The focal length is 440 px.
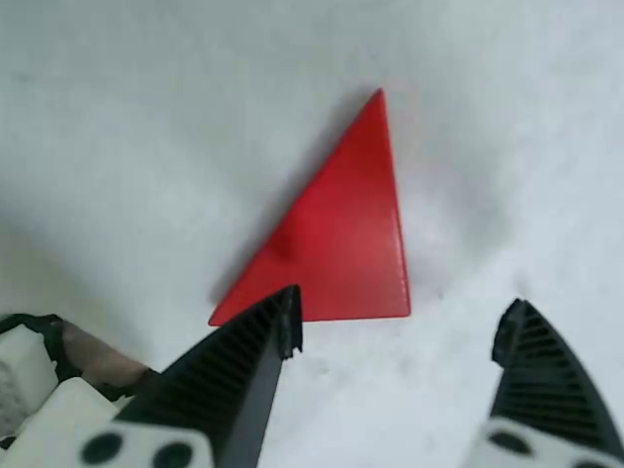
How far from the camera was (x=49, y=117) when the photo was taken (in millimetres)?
134

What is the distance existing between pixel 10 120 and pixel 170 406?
10.6 centimetres

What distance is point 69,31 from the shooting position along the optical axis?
0.121 metres

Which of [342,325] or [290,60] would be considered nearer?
[290,60]

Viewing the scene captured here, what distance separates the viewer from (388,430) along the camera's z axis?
0.173 meters

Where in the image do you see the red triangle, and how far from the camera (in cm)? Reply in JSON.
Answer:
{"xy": [336, 239], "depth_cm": 13.3}

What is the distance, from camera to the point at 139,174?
5.42 inches

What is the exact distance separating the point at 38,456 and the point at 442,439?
13.7 centimetres

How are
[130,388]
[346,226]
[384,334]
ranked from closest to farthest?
1. [346,226]
2. [384,334]
3. [130,388]

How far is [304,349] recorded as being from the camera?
16.0 cm

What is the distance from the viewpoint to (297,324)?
0.403 ft

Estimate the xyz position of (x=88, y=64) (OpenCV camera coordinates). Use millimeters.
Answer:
(-61, -46, 124)

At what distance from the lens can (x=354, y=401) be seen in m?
0.168

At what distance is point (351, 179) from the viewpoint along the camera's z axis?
0.406ft

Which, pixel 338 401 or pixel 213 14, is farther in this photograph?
pixel 338 401

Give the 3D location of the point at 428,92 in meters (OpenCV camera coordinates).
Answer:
(0.030, -0.036, 0.113)

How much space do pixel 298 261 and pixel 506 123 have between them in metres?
0.070
